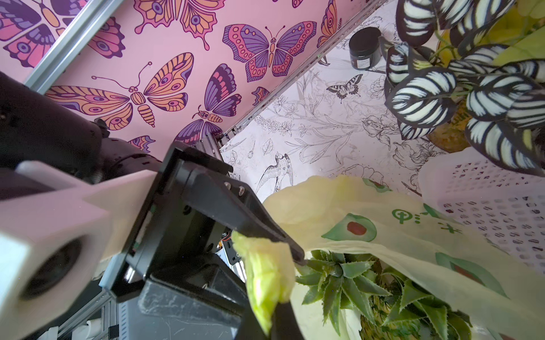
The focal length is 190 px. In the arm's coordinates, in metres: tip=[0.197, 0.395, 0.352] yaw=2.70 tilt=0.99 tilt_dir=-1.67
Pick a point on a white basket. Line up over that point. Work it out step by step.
White basket: at (492, 199)
Going straight down, the gripper lands at: (328, 271)
Gap right in the image ≈ 0.234 m
Gap up in the image ≈ 0.099 m
Image right, in the arm's axes = (cos(yaw), sin(yaw)) = (cos(2.70), sin(2.70)) = (-0.904, 0.427)
Image up, in the arm's axes = (-sin(yaw), cos(yaw)) = (-0.427, -0.904)
Move = gap right * image right + gap up * image up = 0.234 * (-0.904, 0.427) + 0.099 * (-0.427, -0.904) = (-0.254, 0.010) m
New position = tip + move = (0.197, 0.395) + (-0.254, 0.010) = (-0.057, 0.405) m
Distance to move = sqrt((-0.254)^2 + 0.010^2) = 0.254 m
Already lined up (within 0.02 m)? 0.254 >= 0.02, so no
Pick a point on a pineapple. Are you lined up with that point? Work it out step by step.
Pineapple: at (347, 280)
Going straight down, the gripper lands at: (328, 271)
Gap right in the image ≈ 0.018 m
Gap up in the image ≈ -0.007 m
Image right, in the arm's axes = (cos(yaw), sin(yaw)) = (cos(2.70), sin(2.70)) = (-0.904, 0.427)
Image up, in the arm's axes = (-sin(yaw), cos(yaw)) = (-0.427, -0.904)
Move = gap right * image right + gap up * image up = 0.018 * (-0.904, 0.427) + (-0.007) * (-0.427, -0.904) = (-0.013, 0.014) m
New position = tip + move = (0.197, 0.395) + (-0.013, 0.014) = (0.184, 0.409) m
Distance to move = sqrt((-0.013)^2 + 0.014^2) = 0.019 m
Lined up (within 0.02 m)? 0.019 < 0.02, so yes
